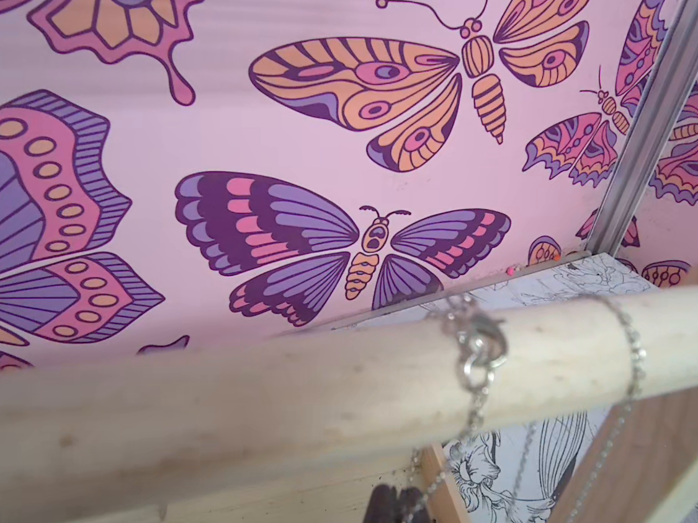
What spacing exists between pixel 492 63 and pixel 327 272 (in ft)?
0.822

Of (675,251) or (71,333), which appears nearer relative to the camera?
(71,333)

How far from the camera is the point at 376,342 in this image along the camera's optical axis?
0.213 ft

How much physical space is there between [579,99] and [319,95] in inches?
12.53

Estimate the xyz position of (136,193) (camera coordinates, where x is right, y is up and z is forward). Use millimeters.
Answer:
(-150, 46, 324)

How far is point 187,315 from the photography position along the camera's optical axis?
38.7 cm

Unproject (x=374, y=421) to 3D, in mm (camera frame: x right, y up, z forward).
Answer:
(4, -21, 59)

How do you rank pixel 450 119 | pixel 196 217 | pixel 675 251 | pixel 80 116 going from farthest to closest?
1. pixel 675 251
2. pixel 450 119
3. pixel 196 217
4. pixel 80 116

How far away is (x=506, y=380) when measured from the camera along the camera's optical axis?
0.065 m

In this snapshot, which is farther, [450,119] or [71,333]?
[450,119]

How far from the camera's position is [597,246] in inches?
23.74

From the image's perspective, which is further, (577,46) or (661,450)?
(577,46)

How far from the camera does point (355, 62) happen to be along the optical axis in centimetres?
34.3

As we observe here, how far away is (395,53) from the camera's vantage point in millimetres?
352

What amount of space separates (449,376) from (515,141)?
0.448 metres

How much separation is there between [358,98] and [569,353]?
32.6 centimetres

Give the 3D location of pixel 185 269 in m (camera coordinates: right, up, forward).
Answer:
(-0.133, -0.007, 0.367)

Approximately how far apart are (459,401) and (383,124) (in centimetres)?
34.5

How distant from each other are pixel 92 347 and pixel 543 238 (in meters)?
0.524

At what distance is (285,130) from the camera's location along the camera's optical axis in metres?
0.347

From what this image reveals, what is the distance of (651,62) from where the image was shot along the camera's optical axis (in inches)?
18.79

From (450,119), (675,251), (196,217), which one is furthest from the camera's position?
(675,251)

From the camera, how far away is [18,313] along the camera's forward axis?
0.330 metres
